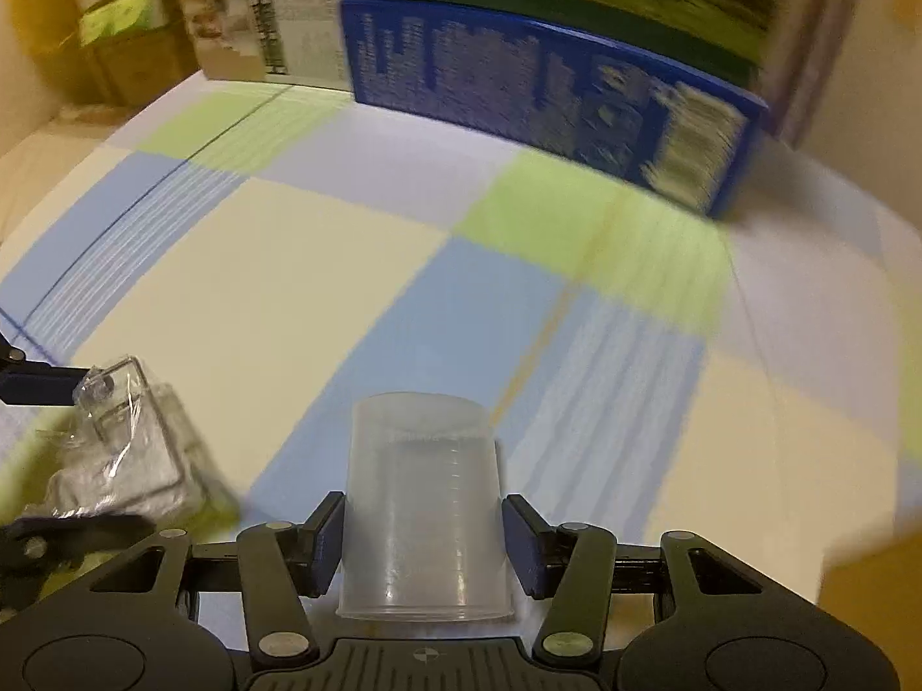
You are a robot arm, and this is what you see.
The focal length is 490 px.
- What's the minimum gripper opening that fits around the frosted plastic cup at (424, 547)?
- 4.3 cm
